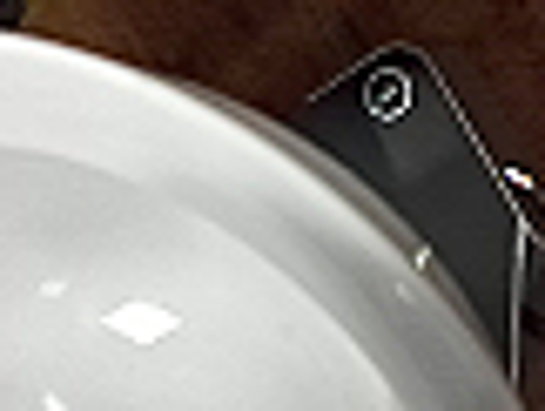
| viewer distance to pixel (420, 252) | 130 mm |
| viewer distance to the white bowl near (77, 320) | 189 mm |
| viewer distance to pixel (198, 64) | 1132 mm |
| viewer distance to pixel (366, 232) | 127 mm |
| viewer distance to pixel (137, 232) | 184 mm |
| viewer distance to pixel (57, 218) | 184 mm |
